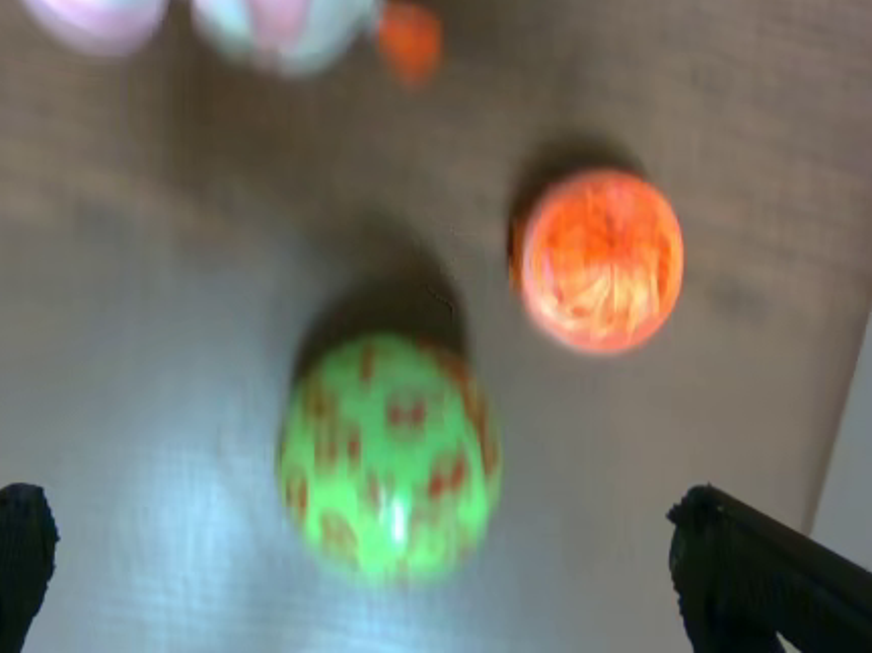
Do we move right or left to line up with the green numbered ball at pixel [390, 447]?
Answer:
right
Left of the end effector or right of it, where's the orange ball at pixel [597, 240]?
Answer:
right
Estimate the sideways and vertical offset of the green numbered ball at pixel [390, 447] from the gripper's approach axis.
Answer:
1.0 cm to the right / 3.5 cm down
